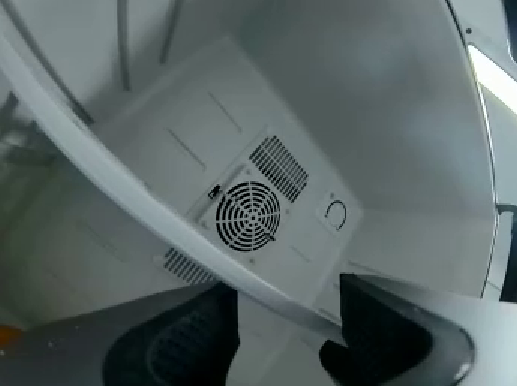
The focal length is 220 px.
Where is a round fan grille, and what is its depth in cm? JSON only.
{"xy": [248, 214], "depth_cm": 24.2}
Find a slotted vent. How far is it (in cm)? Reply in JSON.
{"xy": [282, 169], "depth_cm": 28.3}
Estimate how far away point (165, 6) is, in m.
0.100
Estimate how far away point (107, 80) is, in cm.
11.9
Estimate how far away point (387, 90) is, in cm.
19.3
